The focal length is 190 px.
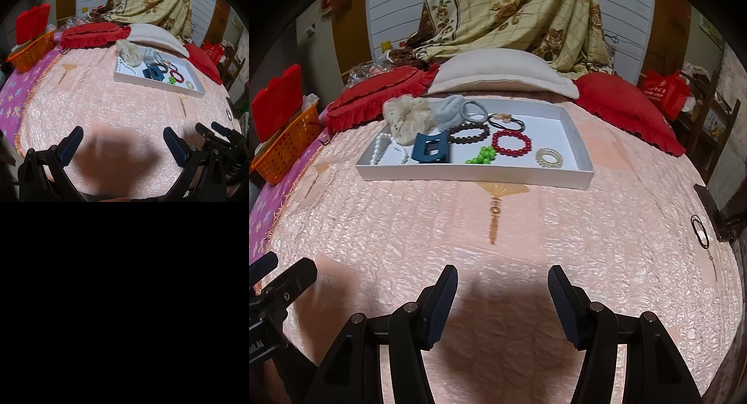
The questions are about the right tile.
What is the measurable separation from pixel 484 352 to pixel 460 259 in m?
0.092

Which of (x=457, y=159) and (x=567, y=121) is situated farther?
(x=567, y=121)

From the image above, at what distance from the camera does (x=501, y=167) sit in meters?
0.219

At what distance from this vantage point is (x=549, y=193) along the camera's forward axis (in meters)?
0.232

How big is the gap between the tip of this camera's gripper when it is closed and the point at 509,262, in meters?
0.054

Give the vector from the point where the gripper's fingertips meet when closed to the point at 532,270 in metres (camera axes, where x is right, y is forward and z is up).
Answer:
(0.030, 0.049, -0.011)

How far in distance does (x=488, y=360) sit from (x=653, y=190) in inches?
13.49

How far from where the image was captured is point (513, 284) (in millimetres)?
170

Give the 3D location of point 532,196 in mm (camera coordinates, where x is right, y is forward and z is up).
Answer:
(40, 229, 29)

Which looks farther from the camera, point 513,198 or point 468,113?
point 468,113

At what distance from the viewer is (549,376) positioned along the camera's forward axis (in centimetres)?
12.1

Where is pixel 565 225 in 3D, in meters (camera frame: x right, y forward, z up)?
(0.073, 0.207, -0.006)

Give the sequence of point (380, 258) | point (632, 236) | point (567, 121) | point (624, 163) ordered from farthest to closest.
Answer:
point (567, 121)
point (624, 163)
point (632, 236)
point (380, 258)

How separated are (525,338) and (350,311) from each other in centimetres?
17.9

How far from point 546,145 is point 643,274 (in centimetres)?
23.6

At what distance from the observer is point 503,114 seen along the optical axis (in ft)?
1.099

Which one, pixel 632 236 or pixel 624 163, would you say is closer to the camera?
pixel 632 236

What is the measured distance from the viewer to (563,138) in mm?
307

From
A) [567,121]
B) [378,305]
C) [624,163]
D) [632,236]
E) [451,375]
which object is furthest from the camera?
[567,121]

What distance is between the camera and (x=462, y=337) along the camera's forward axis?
0.141 metres

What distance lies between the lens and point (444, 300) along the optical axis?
85mm

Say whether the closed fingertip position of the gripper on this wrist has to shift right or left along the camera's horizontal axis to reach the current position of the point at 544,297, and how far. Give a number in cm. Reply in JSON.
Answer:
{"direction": "right", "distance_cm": 4.0}

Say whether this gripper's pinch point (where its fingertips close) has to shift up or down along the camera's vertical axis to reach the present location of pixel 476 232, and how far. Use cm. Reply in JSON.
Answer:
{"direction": "up", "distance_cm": 2.4}

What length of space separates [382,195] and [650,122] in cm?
60.0

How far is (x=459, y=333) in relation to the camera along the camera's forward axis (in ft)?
0.468

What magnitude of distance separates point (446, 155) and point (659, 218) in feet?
1.053

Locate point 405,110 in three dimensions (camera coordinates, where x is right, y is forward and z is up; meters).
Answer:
(-0.175, 0.280, 0.202)
